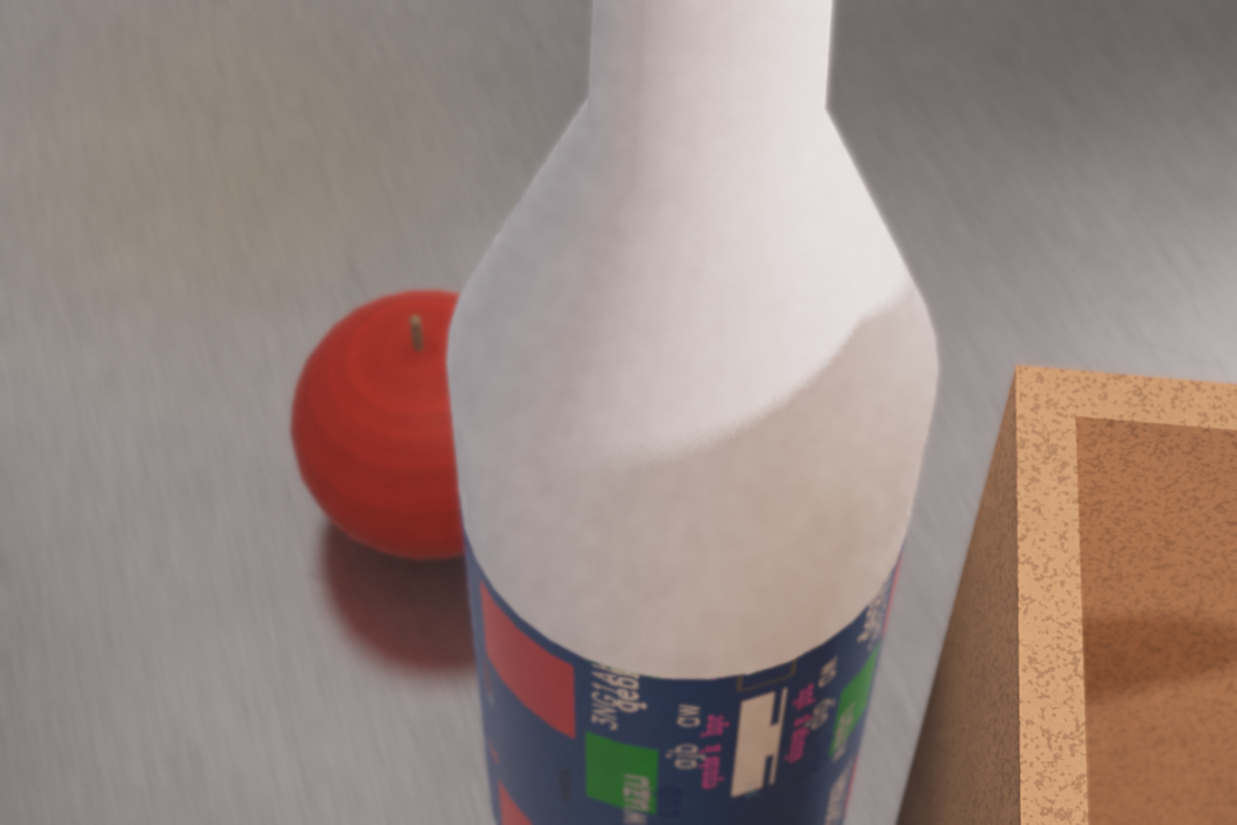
**Question:** Depth-wise, the point at 706,707 or the point at 860,807: which comes first?
**Answer:** the point at 706,707

**Question:** Please report the distance between the lens and the point at 499,408.
**Answer:** 30.2 centimeters

**Question:** Identify whichever of the point at 79,618 and the point at 362,150 lies farther from the camera.
**Answer:** the point at 362,150

**Question:** Give me the depth of the point at 1162,516.
**Answer:** 28.7 centimeters

**Question:** Give me the depth of the point at 724,705.
**Answer:** 33.5 centimeters

**Question:** Can you estimate how far the point at 706,707 is from the point at 724,705?
**Answer:** 0.3 centimeters

